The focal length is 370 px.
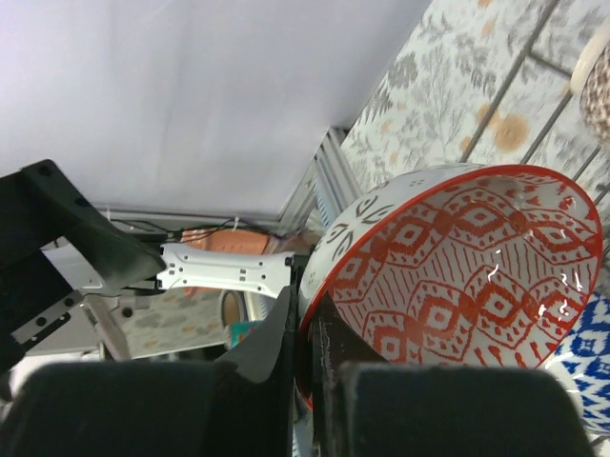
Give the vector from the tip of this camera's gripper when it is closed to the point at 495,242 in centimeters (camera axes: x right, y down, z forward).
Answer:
(8.3, -1.4, 1.4)

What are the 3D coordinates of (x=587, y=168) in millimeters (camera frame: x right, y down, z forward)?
(259, -59, 342)

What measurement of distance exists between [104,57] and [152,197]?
0.982ft

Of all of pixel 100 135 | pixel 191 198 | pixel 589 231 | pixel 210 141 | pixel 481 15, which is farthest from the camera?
pixel 191 198

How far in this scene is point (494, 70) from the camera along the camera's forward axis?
430 mm

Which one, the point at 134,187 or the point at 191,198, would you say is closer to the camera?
the point at 134,187

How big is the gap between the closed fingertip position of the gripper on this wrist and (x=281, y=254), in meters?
0.365

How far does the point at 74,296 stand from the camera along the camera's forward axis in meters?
0.257

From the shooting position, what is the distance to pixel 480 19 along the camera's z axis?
44.8 centimetres

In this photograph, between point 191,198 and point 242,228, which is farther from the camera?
point 242,228

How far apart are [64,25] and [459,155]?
1.754 feet

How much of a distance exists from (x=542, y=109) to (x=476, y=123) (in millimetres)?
78

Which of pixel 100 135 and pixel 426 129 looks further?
pixel 100 135

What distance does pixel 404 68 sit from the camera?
1.834 ft

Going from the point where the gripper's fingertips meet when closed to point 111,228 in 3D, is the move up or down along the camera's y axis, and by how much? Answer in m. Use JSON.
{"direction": "up", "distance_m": 0.021}

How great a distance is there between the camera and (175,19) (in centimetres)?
50.4

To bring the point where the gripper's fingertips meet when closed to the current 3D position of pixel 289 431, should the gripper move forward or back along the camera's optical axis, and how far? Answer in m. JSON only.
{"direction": "back", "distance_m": 0.085}

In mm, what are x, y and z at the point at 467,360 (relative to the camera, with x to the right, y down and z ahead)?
(14, 11, 33)

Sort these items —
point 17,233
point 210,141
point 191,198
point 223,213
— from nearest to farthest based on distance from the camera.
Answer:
1. point 17,233
2. point 210,141
3. point 191,198
4. point 223,213

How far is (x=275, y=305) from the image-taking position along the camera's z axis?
0.105 metres

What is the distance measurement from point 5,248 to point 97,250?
50 millimetres

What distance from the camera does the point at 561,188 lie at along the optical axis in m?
0.133

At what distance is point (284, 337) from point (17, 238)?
23.3cm

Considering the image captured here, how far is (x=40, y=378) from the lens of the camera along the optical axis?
32 mm

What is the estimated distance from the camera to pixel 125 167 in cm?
68.1

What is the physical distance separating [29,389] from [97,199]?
795mm

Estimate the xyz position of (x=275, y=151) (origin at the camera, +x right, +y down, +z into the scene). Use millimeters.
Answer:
(-65, -162, 748)
